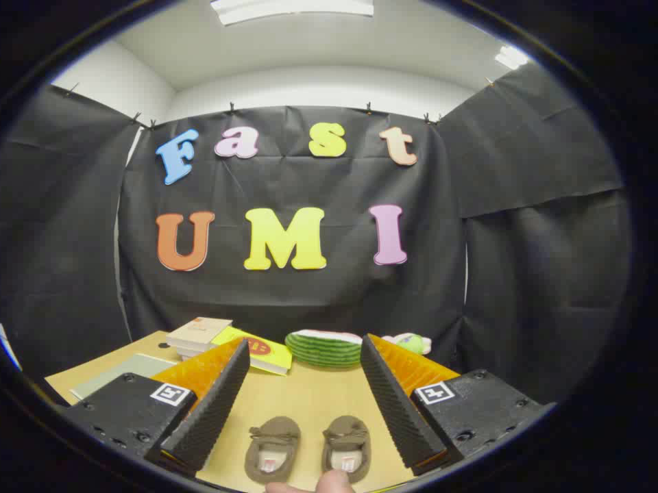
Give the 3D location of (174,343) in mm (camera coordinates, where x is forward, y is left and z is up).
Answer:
(544, 501, -367)

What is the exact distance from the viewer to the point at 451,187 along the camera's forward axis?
3.341 feet

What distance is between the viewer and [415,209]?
1.00 metres

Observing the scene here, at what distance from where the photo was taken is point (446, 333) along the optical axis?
3.139 ft

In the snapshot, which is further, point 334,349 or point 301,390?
point 334,349

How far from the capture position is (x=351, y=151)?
1.03 metres

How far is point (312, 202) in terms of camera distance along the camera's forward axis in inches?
38.95

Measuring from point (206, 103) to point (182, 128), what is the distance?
1.271 feet

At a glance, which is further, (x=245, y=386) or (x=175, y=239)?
(x=175, y=239)

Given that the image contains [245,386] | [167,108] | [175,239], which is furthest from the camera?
[167,108]

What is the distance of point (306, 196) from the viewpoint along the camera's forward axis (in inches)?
38.99

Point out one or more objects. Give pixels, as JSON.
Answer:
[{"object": "fluorescent tube light", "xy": [290, 8]}]

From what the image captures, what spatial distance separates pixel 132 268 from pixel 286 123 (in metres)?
1.22

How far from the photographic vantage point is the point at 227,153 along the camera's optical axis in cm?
98.1

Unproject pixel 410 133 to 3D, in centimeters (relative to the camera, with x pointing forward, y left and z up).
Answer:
(105.1, -47.0, 72.0)

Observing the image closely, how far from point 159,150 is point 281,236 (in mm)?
1029

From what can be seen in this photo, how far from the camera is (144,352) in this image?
0.53 metres

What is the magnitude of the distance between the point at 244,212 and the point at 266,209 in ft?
0.35
